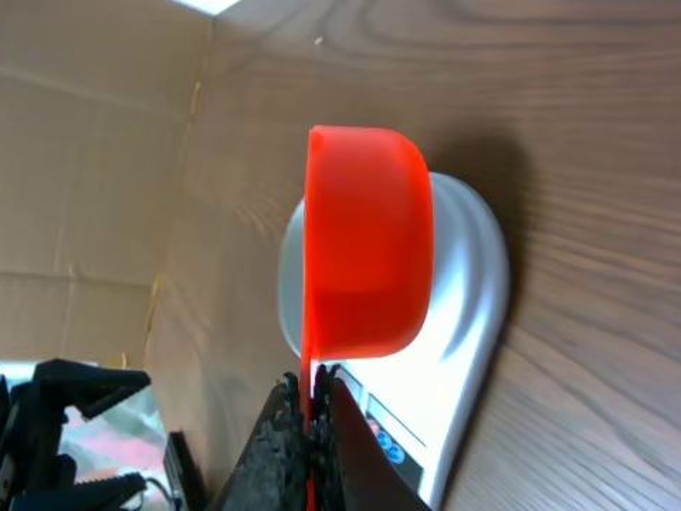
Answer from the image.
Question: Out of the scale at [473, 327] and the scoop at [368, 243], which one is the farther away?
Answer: The scale.

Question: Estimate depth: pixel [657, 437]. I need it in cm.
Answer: 21.4 cm.

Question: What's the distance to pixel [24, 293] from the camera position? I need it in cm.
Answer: 89.2 cm.

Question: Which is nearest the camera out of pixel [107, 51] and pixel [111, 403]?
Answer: Pixel [111, 403].

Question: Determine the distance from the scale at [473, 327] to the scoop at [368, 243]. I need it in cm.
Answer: 19.4 cm.

